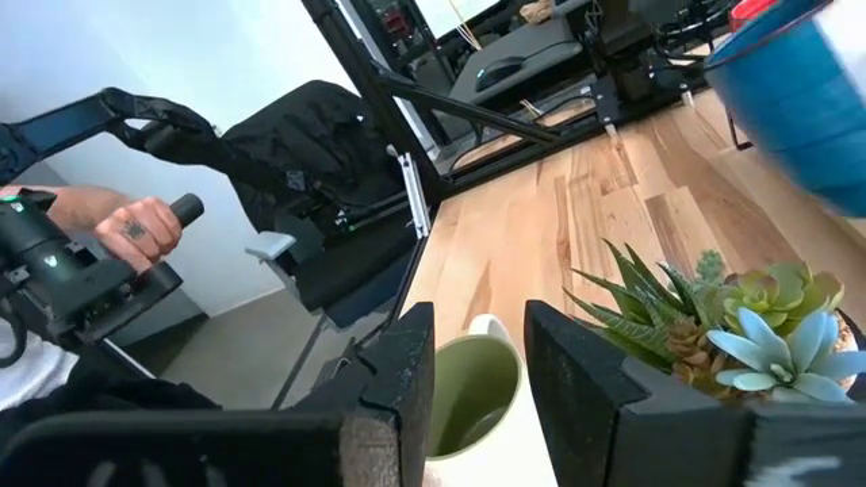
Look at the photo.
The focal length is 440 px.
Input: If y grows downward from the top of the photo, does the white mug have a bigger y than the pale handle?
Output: Yes.
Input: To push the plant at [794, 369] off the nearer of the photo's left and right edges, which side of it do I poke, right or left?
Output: Left.
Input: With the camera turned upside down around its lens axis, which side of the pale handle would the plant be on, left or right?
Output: Left.
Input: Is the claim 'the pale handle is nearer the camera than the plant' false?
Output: Yes.
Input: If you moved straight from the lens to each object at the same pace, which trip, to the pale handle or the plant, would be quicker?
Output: The plant.
